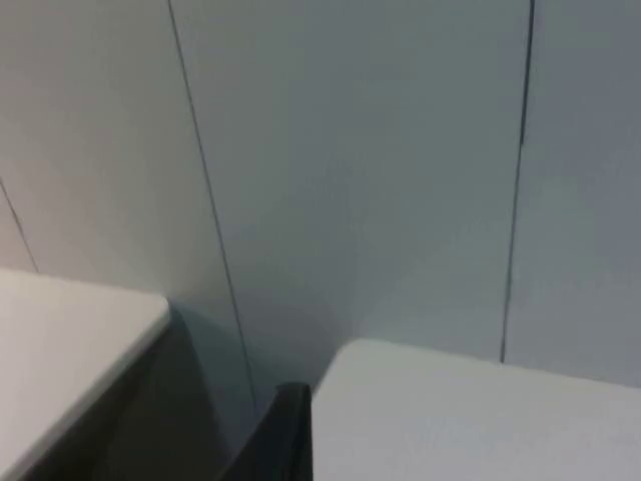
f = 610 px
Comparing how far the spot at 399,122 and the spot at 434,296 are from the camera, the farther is the spot at 434,296.
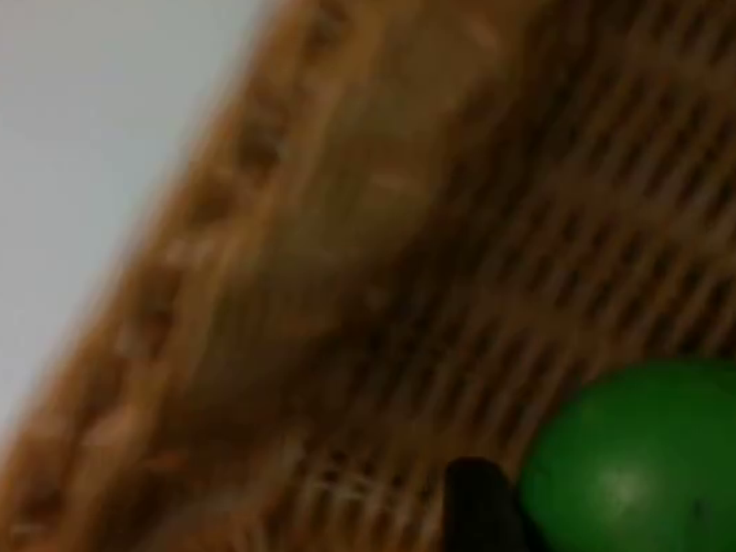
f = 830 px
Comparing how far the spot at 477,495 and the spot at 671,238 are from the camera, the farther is the spot at 671,238.
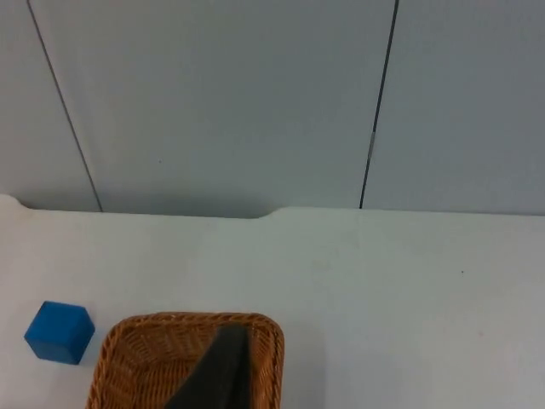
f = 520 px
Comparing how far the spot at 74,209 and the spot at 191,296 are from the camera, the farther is the spot at 74,209.
